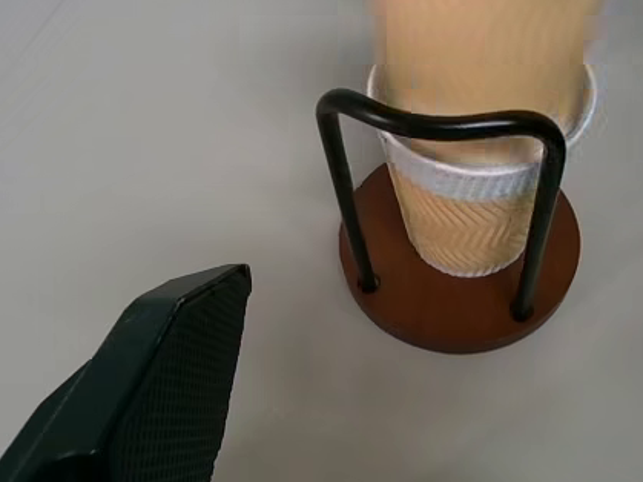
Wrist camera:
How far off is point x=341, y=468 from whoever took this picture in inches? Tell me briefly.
Roughly 9.0 in.
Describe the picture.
A dark gripper finger is near a stack of tan paper cups in a holder with a black bent frame and a round brown base, on a pale grey surface.
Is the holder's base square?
No, the holder's base is round.
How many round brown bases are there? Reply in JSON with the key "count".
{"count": 1}
